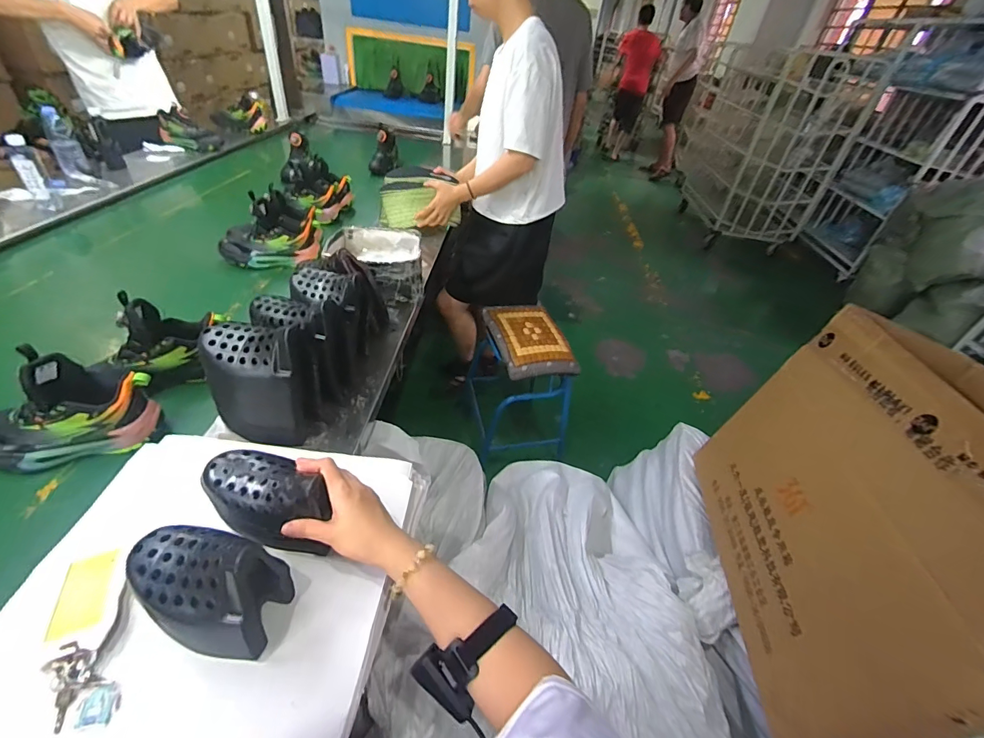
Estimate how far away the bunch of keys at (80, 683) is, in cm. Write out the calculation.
Edge pixels: (74, 641), (91, 728)
True size ~ 8.2 cm
Size in the image = sqrt((91 - 74)**2 + (728 - 641)**2) = 89 px
Focal length ~ 420 px
Distance from the camera = focal length * true size / size in the image = 420 * 8.2 / 89 = 38.7 cm
